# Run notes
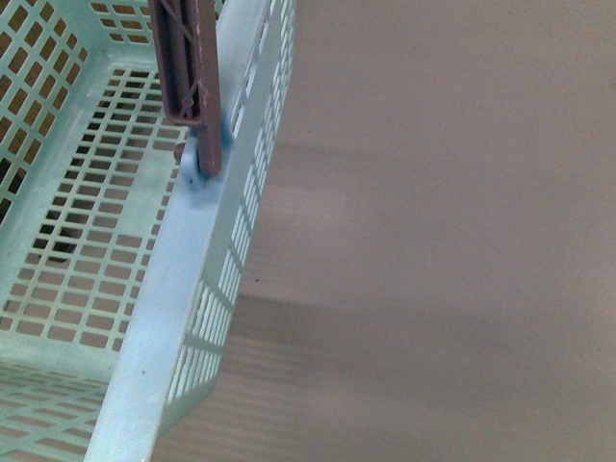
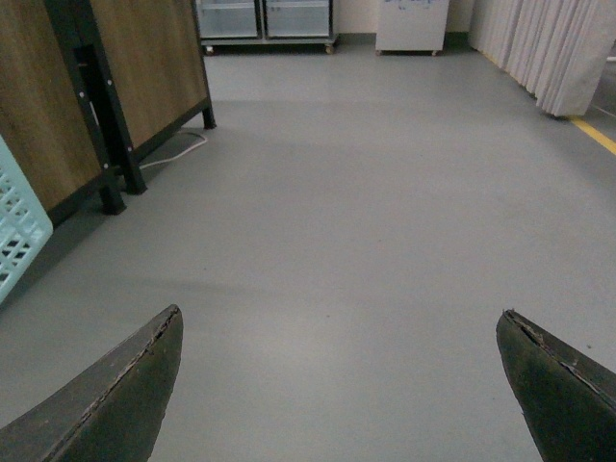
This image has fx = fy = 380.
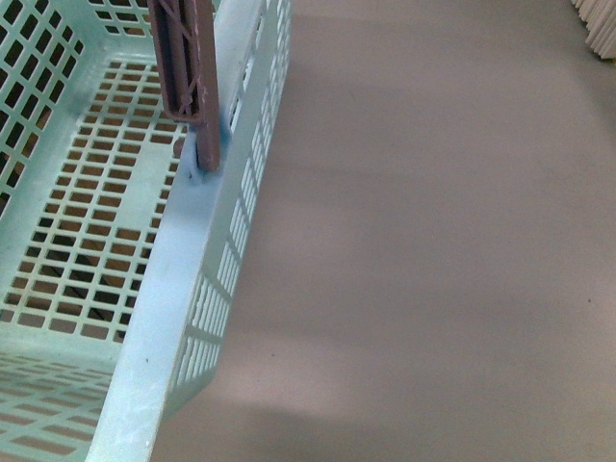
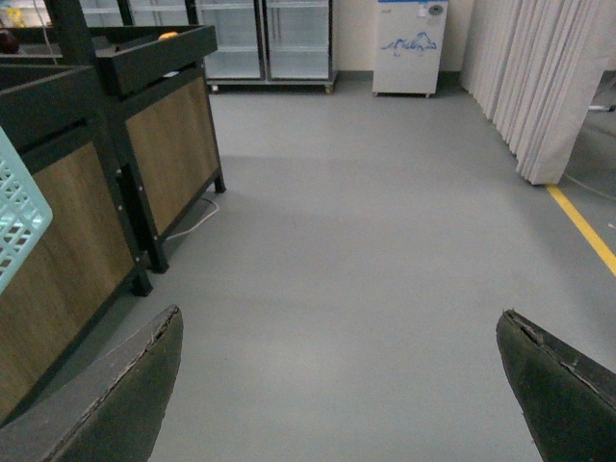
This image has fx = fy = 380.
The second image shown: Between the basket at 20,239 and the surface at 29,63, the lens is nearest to the basket at 20,239.
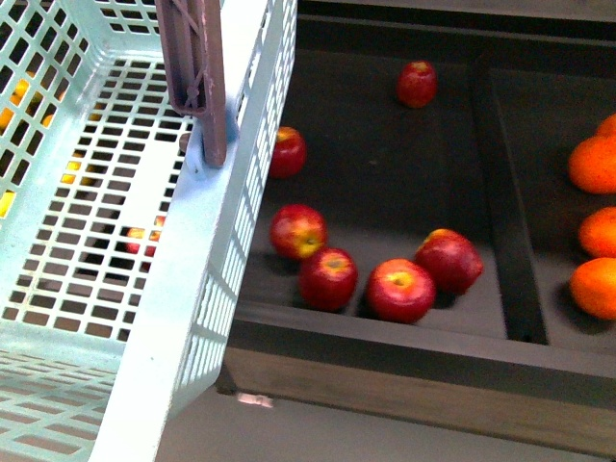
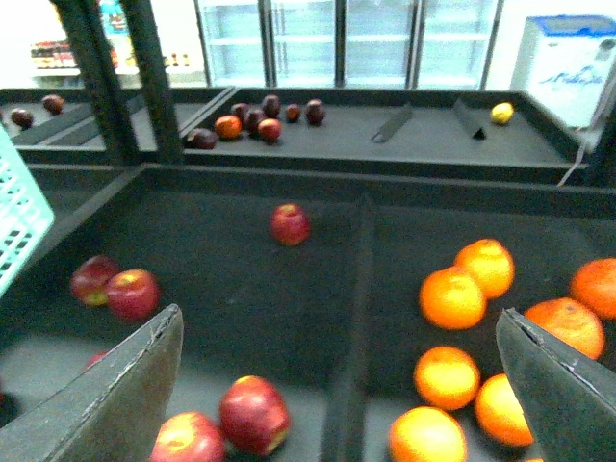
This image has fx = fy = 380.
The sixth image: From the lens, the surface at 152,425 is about 3 inches away.
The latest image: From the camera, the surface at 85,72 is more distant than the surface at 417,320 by 10 inches.
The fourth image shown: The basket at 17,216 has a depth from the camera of 16 inches.
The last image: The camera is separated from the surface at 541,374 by 3 inches.
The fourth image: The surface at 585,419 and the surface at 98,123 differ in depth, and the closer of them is the surface at 585,419.
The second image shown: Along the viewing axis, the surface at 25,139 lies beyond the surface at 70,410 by 31 inches.
